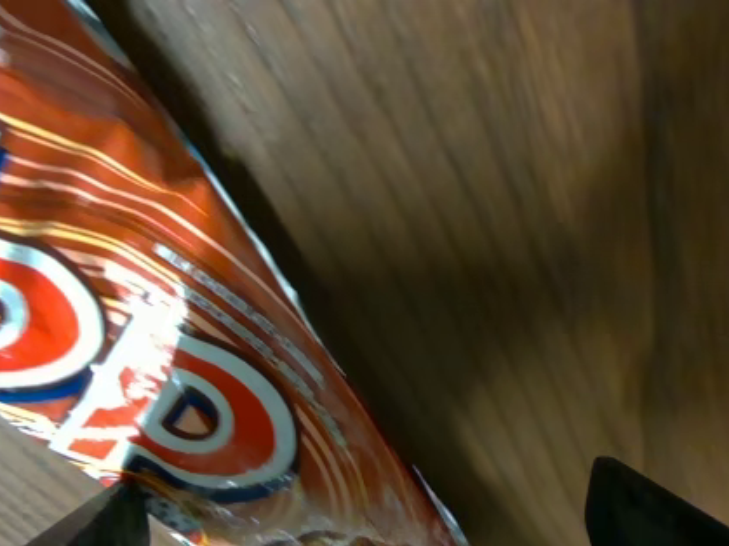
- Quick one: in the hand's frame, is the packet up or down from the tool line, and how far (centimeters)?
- 5.3 cm up.
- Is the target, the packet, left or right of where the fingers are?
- Left.
